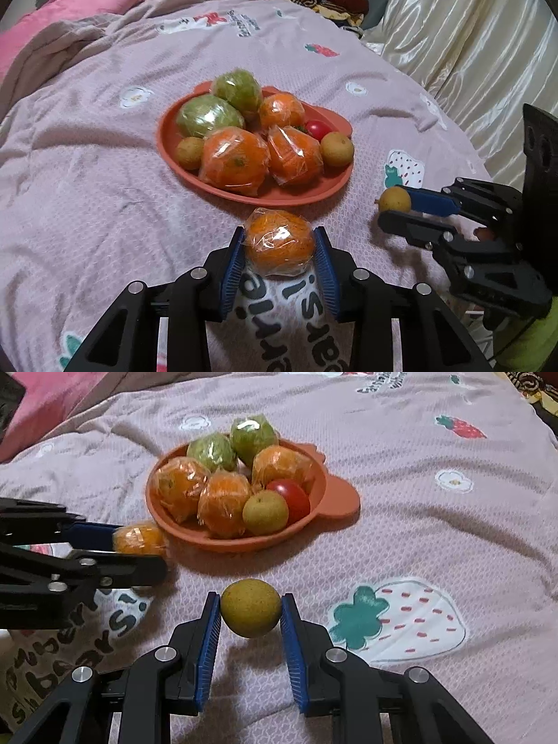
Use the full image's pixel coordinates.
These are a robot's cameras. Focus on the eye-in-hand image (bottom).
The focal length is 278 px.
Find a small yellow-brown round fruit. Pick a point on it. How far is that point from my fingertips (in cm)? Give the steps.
Where the fingertips would meet: pixel (252, 609), depth ≈ 12.9 cm
Small yellow-brown round fruit: pixel (251, 607), depth ≈ 10.9 cm
Forward = object depth − fingertip depth = 10.9 − 12.9 = -2.0 cm
Right of the fingertips ≈ -0.1 cm
Down from the fingertips ≈ -0.7 cm
Straight-line distance = √(forward² + right² + down²) = √((-2.0)² + (-0.1)² + (-0.7)²) = 2.1 cm
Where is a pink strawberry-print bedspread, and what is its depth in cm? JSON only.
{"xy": [434, 530], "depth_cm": 15.2}
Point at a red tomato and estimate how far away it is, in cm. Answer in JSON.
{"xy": [292, 498], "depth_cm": 16.4}
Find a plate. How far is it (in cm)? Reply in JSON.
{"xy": [337, 503], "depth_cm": 16.6}
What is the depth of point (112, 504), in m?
0.218
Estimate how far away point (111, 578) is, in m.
0.124
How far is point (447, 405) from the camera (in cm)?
29.1
